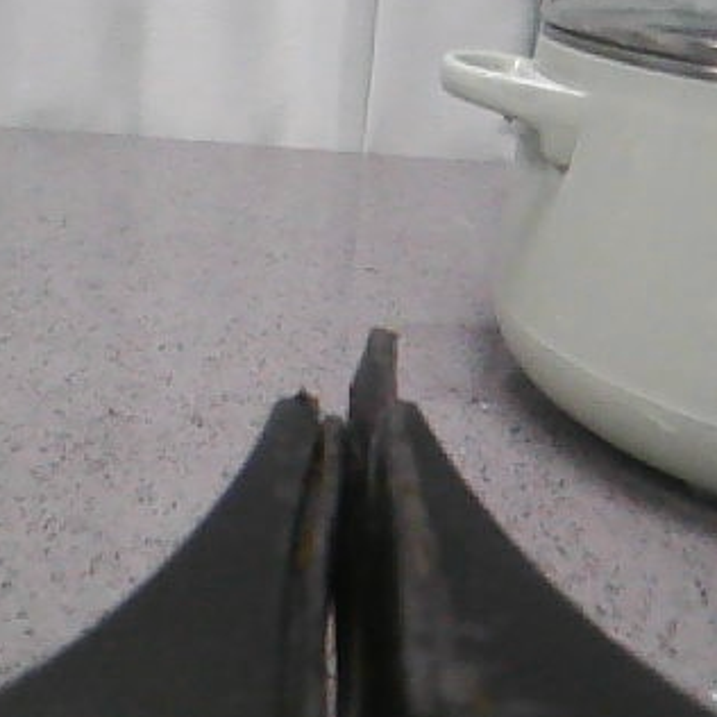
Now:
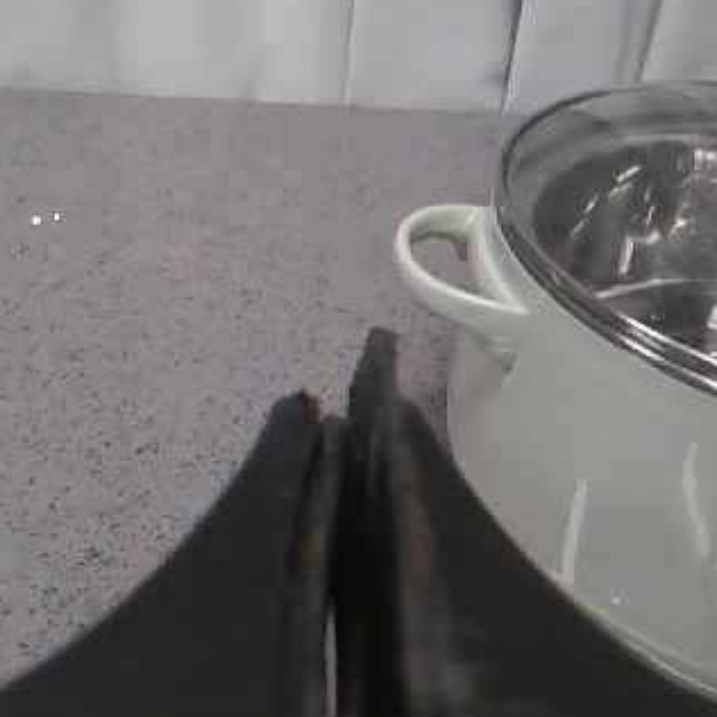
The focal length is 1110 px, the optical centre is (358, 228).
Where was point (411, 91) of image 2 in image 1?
[431, 140]
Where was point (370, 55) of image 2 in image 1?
[390, 101]
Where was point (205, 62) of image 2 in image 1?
[226, 106]
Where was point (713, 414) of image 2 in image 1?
out of view
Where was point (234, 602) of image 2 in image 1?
on the gripper
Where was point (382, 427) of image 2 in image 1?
on the gripper
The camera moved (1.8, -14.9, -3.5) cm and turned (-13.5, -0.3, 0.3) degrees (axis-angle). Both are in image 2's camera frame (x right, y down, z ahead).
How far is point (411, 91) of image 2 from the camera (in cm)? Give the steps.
In image 1: (431, 140)
Lens distortion: small
Corrected for the turn = (431, 140) rotated by (13.5, 0.3, -0.3) degrees = (439, -134)
Shift in y = -134 - 91 = -225 px
Pixels from centre = -134 - 228 = -362 px
Depth = (focal length * move down - pixels from centre * move ahead) / shift = (1110 * (-14.9) - (-362) * (-3.5)) / (-225) = (-16539 - 1267) / (-225) = -17806 / (-225) = 79.1 cm
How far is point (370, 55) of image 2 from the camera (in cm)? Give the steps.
In image 1: (390, 101)
Lens distortion: small
Corrected for the turn = (390, 101) rotated by (13.5, 0.3, -0.3) degrees = (396, -177)
Shift in y = -177 - 55 = -232 px
Pixels from centre = -177 - 228 = -405 px
Depth = (focal length * move down - pixels from centre * move ahead) / shift = (1110 * (-14.9) - (-405) * (-3.5)) / (-232) = (-16539 - 1417.5) / (-232) = -17956.5 / (-232) = 77.4 cm
